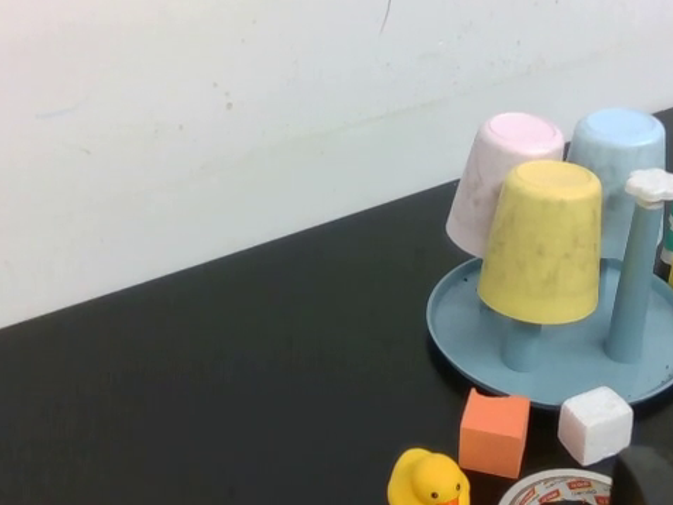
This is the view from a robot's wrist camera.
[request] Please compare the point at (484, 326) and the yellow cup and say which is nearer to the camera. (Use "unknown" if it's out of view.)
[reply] yellow cup
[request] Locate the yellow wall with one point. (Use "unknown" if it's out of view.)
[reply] unknown
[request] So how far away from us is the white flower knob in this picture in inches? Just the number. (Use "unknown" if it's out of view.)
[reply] 21.3
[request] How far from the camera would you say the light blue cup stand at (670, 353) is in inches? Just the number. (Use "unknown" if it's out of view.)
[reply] 24.7
